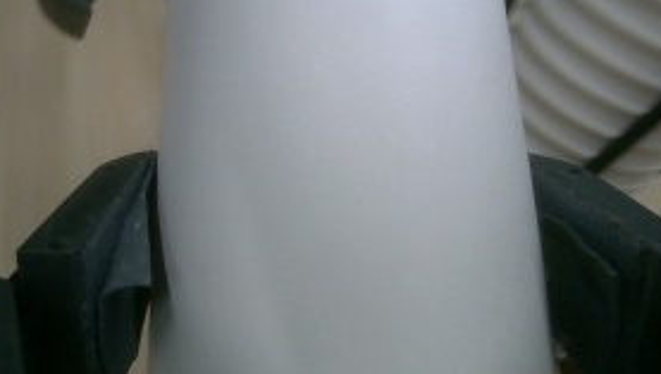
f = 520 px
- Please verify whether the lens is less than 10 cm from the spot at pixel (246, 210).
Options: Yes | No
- Yes
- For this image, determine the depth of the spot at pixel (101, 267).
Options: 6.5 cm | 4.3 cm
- 6.5 cm
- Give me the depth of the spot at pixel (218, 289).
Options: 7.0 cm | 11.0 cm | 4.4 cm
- 7.0 cm
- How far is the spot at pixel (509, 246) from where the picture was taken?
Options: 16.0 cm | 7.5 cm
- 7.5 cm
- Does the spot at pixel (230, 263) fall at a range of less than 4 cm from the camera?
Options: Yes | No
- No
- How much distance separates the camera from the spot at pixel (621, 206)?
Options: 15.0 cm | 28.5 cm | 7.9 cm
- 7.9 cm
